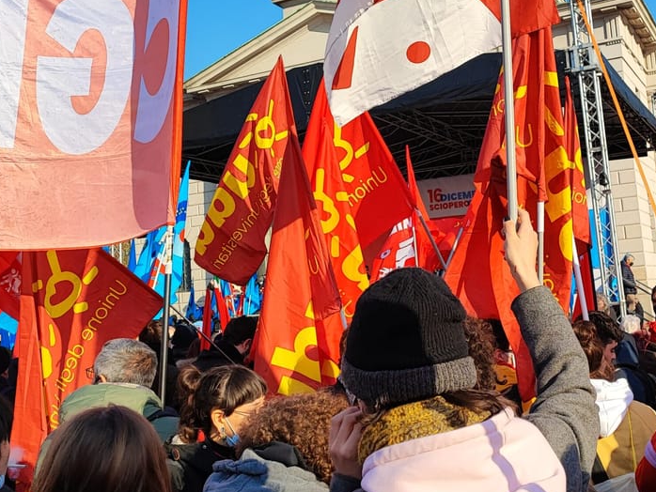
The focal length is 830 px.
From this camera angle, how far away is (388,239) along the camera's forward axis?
6952 mm

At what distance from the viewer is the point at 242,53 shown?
1083 inches

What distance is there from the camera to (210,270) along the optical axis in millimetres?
7320

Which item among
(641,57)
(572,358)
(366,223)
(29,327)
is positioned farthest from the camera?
(641,57)

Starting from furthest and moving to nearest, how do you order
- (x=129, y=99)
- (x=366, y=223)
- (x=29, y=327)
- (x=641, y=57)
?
1. (x=641, y=57)
2. (x=366, y=223)
3. (x=29, y=327)
4. (x=129, y=99)

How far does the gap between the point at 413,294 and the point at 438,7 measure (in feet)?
9.70

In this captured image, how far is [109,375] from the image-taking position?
410cm

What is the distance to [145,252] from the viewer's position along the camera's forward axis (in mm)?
10594

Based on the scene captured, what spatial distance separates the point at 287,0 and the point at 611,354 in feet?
92.9

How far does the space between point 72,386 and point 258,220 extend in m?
2.29

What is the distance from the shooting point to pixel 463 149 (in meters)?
20.9

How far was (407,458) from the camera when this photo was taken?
147cm

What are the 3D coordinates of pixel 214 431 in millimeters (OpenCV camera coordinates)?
(-431, 713, 3294)

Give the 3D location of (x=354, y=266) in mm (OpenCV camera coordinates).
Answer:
(206, 149, 6246)

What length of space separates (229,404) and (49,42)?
2387mm

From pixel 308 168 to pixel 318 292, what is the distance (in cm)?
164

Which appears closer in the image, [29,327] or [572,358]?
[572,358]

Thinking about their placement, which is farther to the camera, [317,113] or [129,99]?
[317,113]

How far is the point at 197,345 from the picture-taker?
885cm

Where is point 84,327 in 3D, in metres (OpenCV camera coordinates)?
(-1.48, 0.49, 5.26)

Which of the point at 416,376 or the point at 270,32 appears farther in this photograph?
the point at 270,32

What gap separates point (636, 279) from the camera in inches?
857

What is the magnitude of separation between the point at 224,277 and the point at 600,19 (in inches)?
732
